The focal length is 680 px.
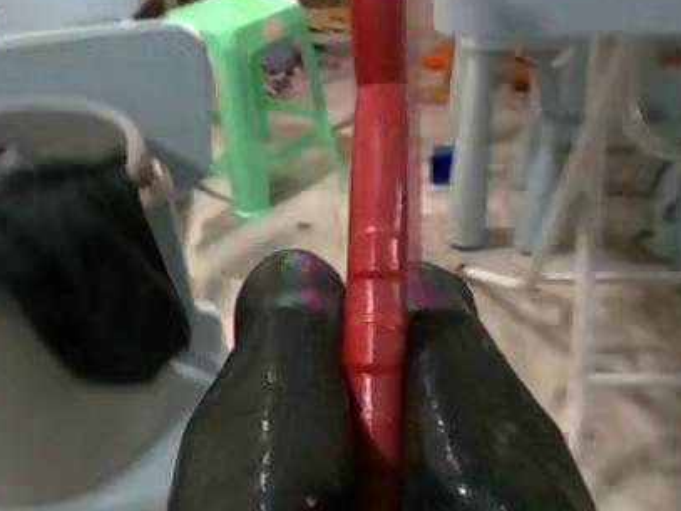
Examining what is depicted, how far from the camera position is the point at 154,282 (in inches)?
21.36

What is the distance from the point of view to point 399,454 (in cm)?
6.9

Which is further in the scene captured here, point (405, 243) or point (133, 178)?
point (133, 178)

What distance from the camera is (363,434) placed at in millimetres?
69

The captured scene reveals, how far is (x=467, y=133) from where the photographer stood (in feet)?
4.20

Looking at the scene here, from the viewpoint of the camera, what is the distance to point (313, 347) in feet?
0.23

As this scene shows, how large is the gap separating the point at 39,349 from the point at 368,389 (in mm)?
505

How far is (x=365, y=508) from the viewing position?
0.07m

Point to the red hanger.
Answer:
(377,126)

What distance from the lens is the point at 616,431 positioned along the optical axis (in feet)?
3.56

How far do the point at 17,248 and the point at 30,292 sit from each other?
1.33 inches

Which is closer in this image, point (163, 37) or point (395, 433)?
point (395, 433)

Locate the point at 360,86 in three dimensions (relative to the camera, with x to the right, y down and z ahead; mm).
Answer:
(2, -22, 86)

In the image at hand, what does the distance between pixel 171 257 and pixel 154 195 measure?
0.06 meters

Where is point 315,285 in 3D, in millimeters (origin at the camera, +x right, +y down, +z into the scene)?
(-3, 4, 84)

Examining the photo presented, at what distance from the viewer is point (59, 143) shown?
758 mm
